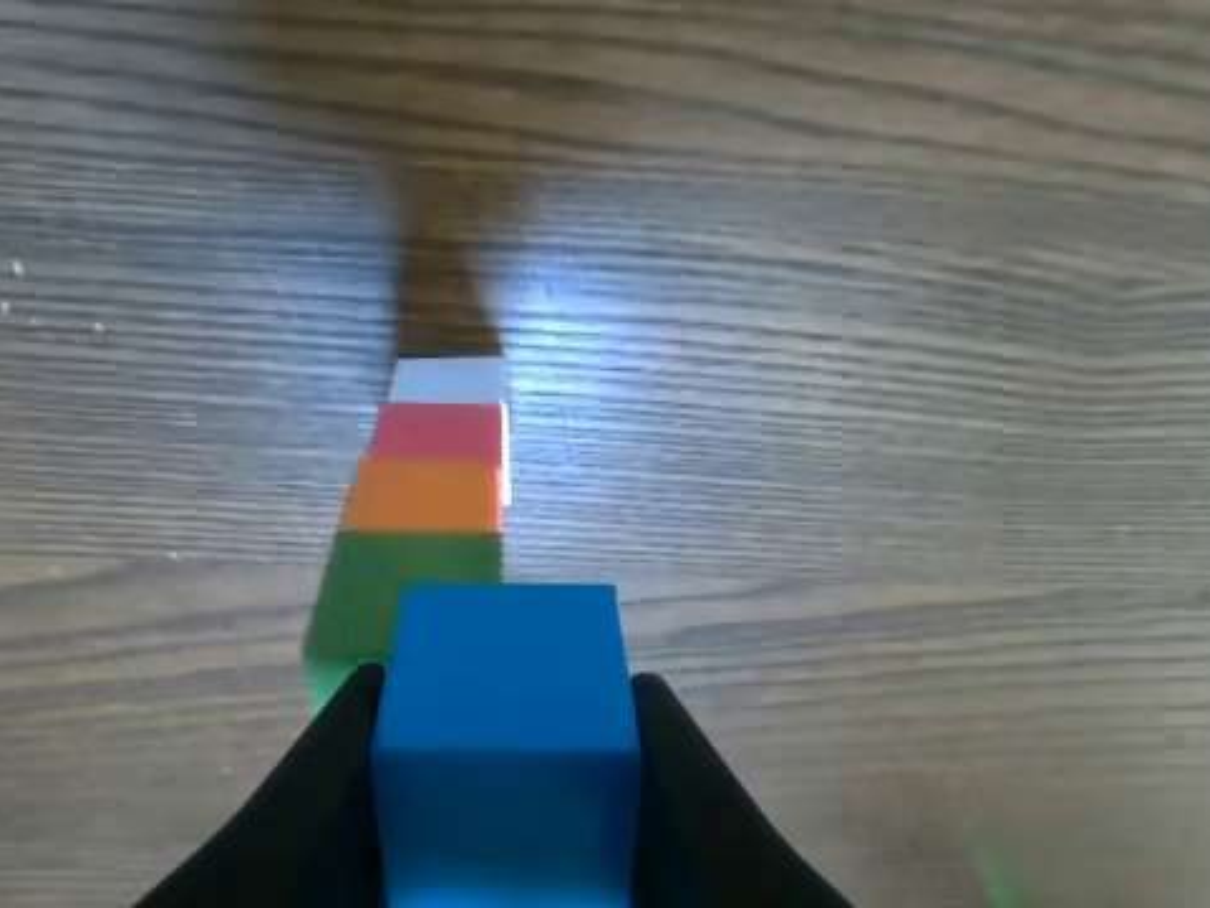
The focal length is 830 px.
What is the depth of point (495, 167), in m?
0.17
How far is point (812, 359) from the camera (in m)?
0.20
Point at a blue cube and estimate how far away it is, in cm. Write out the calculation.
Location: (505, 732)
Edges: (374, 746), (639, 746)
Apparent size = 639 − 374 = 265 px
Physical size ≈ 2.4 cm
Depth = focal length × physical size / apparent size = 830 × 2.4 / 265 = 7.5 cm
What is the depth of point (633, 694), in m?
0.09
